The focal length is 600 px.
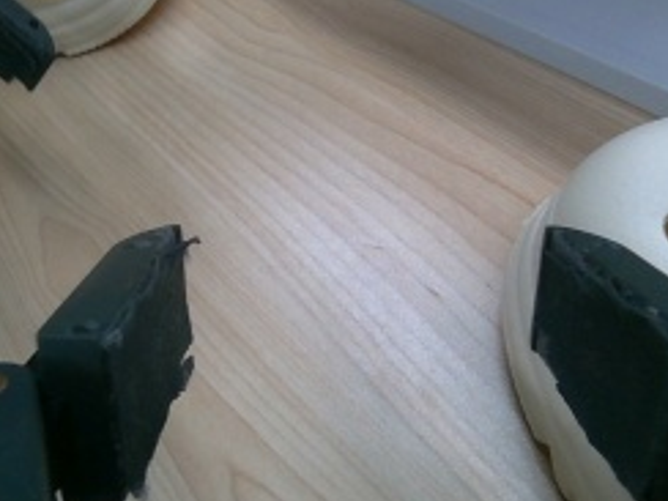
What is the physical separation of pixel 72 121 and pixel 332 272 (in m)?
0.142

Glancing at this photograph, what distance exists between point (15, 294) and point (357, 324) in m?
0.126

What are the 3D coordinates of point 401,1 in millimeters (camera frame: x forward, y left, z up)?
(266, -30, 112)

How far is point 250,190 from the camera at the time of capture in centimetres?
22.2

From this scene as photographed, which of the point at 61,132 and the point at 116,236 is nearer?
the point at 116,236

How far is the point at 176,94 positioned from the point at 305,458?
16.4 cm

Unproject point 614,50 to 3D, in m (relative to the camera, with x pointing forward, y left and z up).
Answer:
(0.220, -0.103, 0.074)

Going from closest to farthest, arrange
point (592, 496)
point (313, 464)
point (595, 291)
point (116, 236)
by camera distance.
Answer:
point (595, 291) < point (592, 496) < point (313, 464) < point (116, 236)

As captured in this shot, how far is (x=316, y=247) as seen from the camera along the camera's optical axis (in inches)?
8.06

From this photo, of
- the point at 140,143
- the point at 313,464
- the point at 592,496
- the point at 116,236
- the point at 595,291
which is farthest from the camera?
the point at 140,143

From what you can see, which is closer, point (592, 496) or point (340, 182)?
point (592, 496)

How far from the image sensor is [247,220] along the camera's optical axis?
215 millimetres

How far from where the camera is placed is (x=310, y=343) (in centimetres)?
18.7

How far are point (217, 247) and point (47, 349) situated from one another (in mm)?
144

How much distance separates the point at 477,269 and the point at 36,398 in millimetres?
150

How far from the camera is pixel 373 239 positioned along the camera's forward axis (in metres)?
0.203

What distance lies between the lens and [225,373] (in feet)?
0.610

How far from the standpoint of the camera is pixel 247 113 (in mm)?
243

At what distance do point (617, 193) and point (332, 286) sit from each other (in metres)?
0.095

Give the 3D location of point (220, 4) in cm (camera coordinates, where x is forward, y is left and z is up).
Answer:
(28.3, 5.5, 12.0)

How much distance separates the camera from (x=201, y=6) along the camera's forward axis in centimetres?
28.5

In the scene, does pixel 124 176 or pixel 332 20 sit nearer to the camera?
pixel 124 176

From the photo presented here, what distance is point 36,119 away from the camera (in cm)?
26.0
